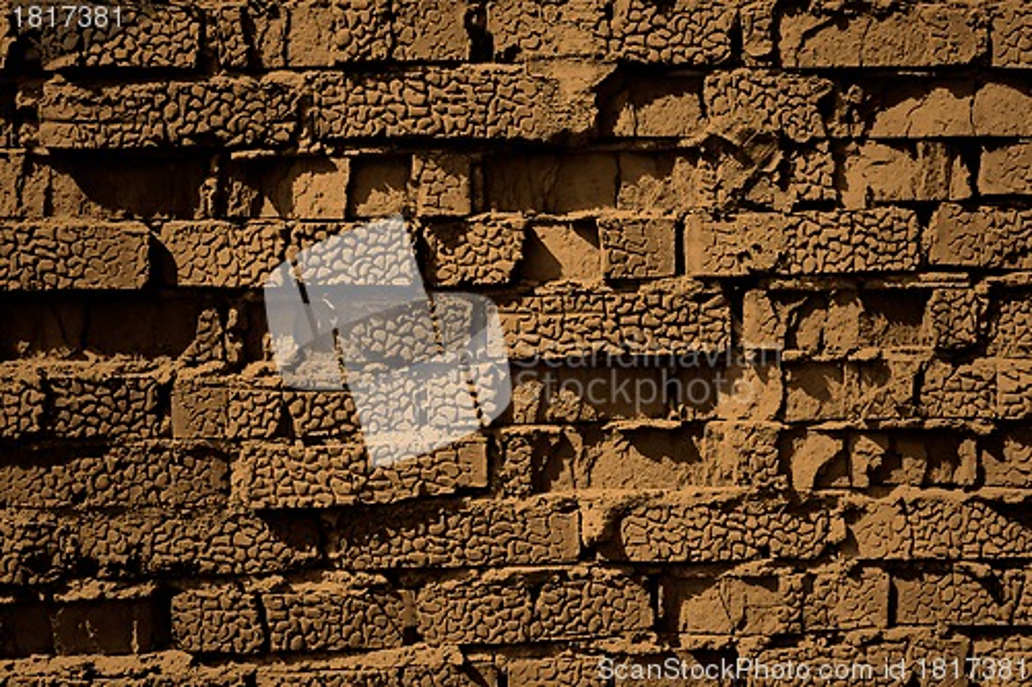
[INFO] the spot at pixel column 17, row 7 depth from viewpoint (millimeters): 1171
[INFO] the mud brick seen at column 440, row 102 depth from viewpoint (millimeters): 1177
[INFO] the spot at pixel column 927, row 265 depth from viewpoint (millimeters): 1205
